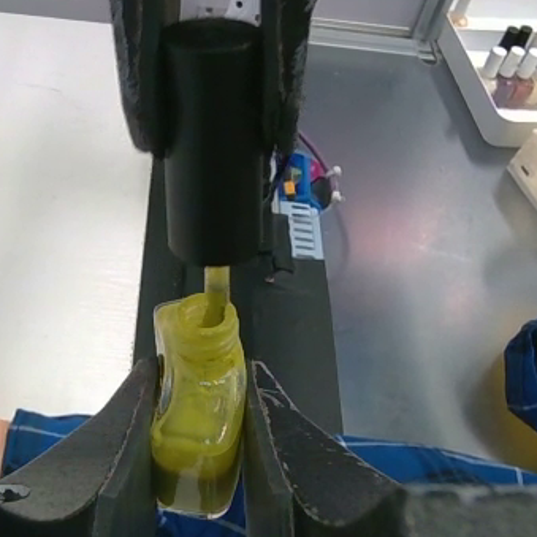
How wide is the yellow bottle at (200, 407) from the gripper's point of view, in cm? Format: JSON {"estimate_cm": 1.6}
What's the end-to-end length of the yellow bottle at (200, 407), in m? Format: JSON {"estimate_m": 0.044}
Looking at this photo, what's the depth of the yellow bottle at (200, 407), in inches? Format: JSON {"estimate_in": 4.6}
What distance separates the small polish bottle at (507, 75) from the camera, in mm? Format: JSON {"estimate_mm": 709}
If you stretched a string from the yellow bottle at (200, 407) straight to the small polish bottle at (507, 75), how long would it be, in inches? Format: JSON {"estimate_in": 29.2}
